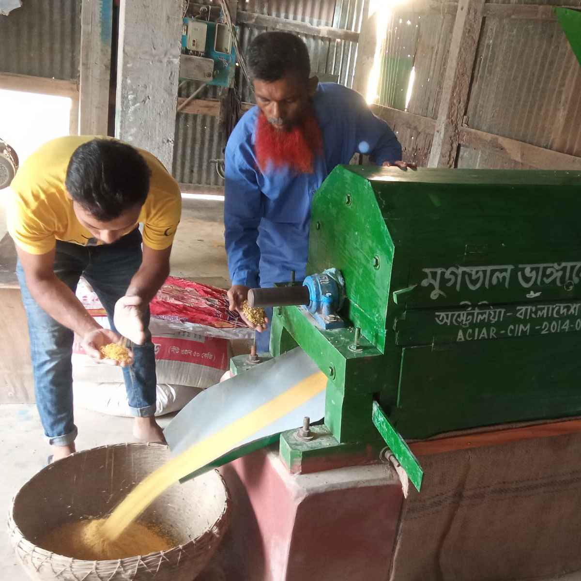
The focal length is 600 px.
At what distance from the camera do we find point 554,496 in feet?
5.62

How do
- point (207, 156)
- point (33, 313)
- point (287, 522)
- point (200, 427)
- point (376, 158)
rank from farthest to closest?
point (207, 156) → point (376, 158) → point (33, 313) → point (200, 427) → point (287, 522)

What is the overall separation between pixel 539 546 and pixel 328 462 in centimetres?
81

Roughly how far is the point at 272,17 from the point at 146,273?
5.09 meters

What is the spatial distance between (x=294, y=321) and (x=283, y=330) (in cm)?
17

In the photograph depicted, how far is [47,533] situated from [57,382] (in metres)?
0.54

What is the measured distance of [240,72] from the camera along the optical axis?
252 inches

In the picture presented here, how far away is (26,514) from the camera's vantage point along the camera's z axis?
1.66 m

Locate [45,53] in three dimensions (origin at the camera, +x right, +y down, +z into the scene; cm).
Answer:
(-247, -239, 603)

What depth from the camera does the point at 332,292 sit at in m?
1.49

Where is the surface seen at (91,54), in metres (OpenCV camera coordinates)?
(-1.61, -1.91, 4.84)

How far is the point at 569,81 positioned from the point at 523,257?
240 cm

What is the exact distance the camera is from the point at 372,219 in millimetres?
1328

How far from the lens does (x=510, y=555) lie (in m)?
1.73

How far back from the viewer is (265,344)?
8.14ft

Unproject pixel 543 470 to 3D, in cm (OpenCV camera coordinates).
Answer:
(70, 50, 166)

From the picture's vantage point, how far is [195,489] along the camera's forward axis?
184 cm

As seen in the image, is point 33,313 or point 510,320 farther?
point 33,313

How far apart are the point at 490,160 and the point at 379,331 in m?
3.08

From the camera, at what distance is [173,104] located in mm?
2744

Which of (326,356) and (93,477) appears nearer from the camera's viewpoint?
(326,356)

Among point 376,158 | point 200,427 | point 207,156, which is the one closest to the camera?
point 200,427

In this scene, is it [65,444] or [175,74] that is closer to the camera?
[65,444]
